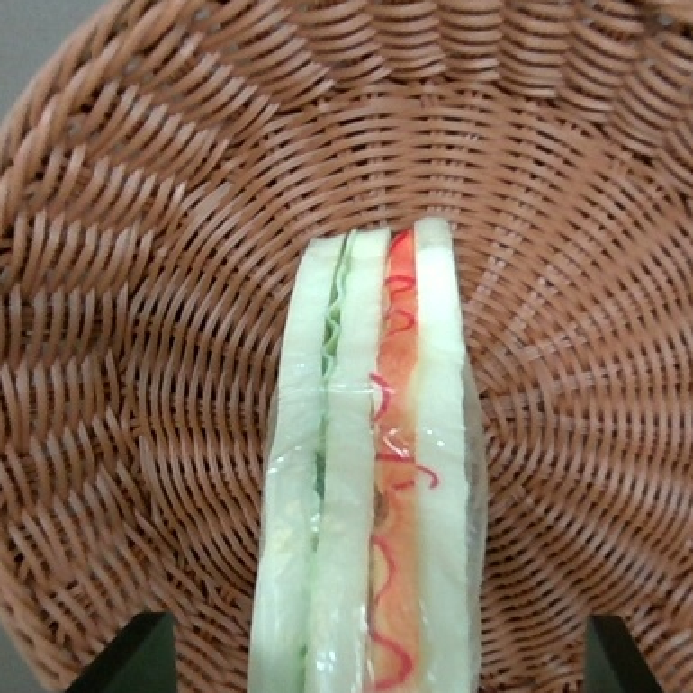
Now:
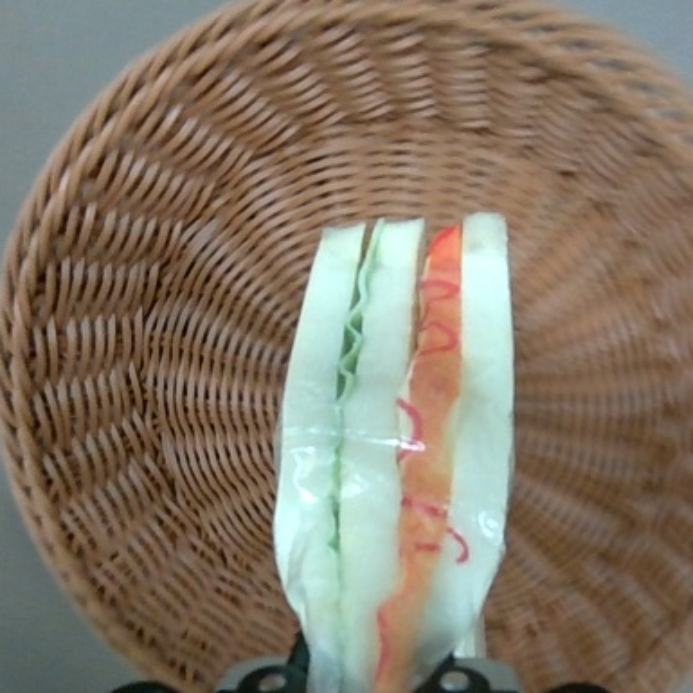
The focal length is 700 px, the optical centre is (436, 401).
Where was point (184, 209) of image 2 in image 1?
[191, 167]
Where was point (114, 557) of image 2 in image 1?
[72, 585]
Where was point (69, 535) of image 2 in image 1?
[17, 556]
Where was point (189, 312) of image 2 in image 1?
[186, 293]
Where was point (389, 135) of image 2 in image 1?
[440, 99]
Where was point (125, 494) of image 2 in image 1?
[90, 508]
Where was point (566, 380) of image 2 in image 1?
[625, 397]
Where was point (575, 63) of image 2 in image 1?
[688, 15]
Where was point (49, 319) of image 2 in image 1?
[13, 286]
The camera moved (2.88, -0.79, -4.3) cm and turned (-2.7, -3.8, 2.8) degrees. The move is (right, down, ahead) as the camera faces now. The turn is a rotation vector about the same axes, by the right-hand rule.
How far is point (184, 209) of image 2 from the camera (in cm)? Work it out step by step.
Same point in image 1: (191, 167)
Lens distortion: small
With the camera's turn undone = (191, 167) rotated by (2.7, 3.8, -2.8) degrees = (227, 146)
Disparity in y = 146 - 209 = -63 px
Pixels from centre = 146 - 401 = -255 px
Depth = (focal length * move down - pixels from centre * move ahead) / disparity = (700 * (-0.79) - (-255) * (-4.3)) / (-63) = (-553 - 1096.5) / (-63) = -1649.5 / (-63) = 26.2 cm
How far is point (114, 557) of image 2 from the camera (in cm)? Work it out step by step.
Same point in image 1: (72, 585)
Lens distortion: small
With the camera's turn undone = (72, 585) rotated by (2.7, 3.8, -2.8) degrees = (141, 561)
Disparity in x = 141 - 114 = 27 px
Pixels from centre = 141 - 436 = -295 px
Depth = (focal length * move right - pixels from centre * move ahead) / disparity = (700 * 2.88 - (-295) * (-4.3)) / 27 = (2016 - 1268.5) / 27 = 747.5 / 27 = 27.7 cm
